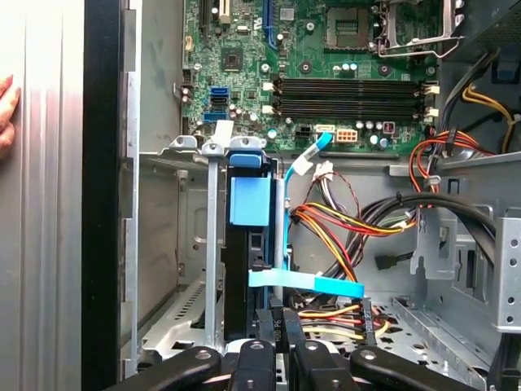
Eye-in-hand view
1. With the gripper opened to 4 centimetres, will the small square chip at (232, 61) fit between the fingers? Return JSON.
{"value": true}
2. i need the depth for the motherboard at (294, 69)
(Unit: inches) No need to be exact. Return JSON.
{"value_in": 12}
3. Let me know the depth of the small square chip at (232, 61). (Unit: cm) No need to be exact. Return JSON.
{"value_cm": 31}
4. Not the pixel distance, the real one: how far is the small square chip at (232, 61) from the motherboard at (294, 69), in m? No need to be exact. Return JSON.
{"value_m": 0.06}
